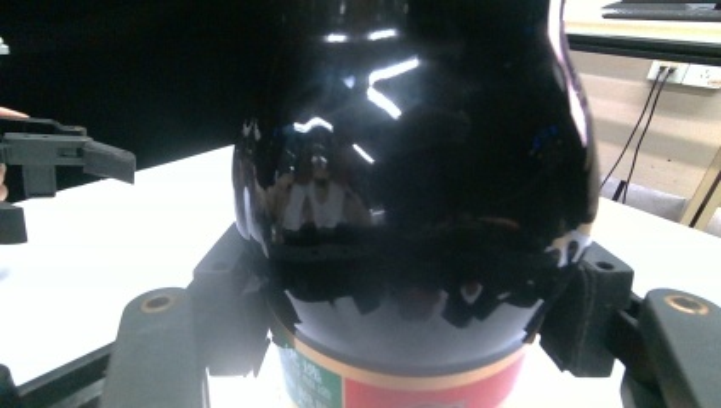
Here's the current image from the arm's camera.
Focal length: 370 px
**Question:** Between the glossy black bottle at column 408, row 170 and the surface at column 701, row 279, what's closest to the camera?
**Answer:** the glossy black bottle at column 408, row 170

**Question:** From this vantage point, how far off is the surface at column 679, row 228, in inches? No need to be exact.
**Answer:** 15 inches

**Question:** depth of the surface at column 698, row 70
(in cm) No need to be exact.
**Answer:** 107 centimetres

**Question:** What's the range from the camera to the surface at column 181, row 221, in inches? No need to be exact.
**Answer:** 14 inches

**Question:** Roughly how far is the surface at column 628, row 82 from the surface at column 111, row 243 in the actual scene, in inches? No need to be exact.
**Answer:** 58 inches

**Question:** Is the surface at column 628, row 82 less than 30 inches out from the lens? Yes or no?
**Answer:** no

